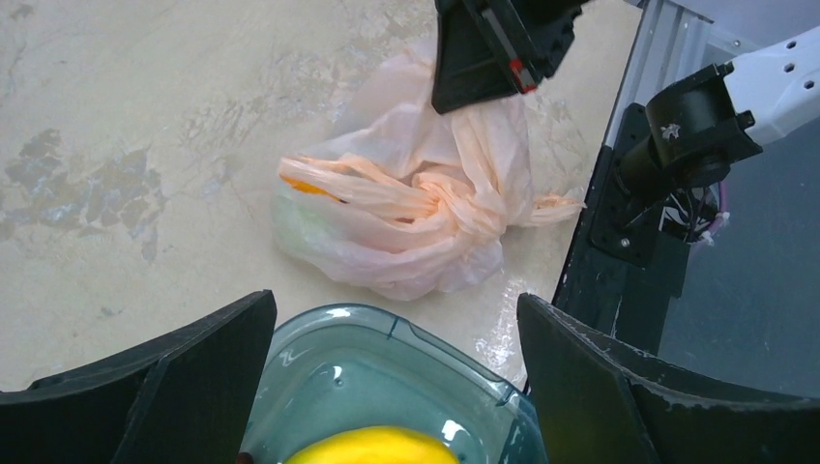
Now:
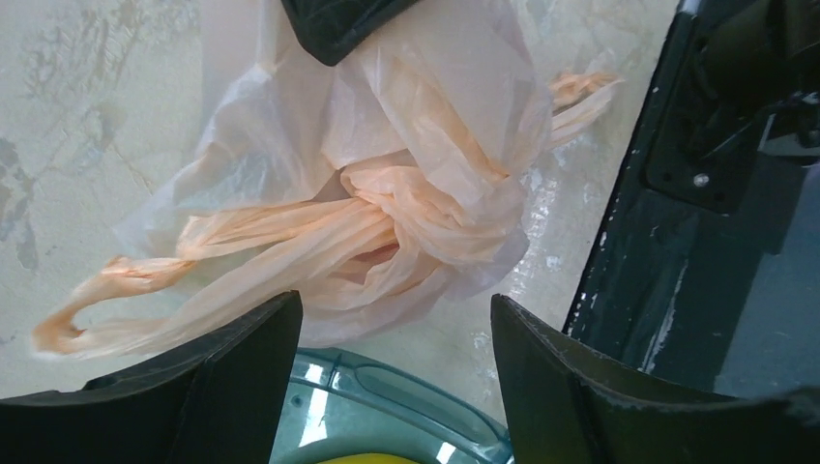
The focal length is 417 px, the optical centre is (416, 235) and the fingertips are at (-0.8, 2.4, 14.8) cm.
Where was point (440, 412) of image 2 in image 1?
[467, 358]
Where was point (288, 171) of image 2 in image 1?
[400, 157]
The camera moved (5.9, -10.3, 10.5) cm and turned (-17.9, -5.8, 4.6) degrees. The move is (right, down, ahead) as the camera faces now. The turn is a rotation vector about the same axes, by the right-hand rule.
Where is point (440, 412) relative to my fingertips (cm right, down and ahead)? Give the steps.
Same point in image 1: (467, 358)
Lens distortion: small
With the camera's turn undone = (467, 358) rotated by (17.9, 5.8, -4.6) degrees = (512, 219)
Shift in y = 219 - 412 = -193 px
Pixels from centre = 219 - 235 = -16 px
Depth = (focal length × move down - pixels from centre × move ahead) / shift = (417 × (-10.3) - (-16) × 10.5) / (-193) = (-4295.1 - (-168)) / (-193) = -4127.1 / (-193) = 21.4 cm
Right of the camera = (x - centre x) × depth / focal length = (440 - 416) × 21.4 / 417 = 1.2 cm
Down from the camera = (y - centre y) × depth / focal length = (412 - 235) × 21.4 / 417 = 9.1 cm
Offset = (right, down, depth) - fingertips = (1.2, 9.1, 21.4) - (-0.8, 2.4, 14.8) = (2.0, 6.7, 6.6) cm
If I closed now, would that point be between the fingertips? no
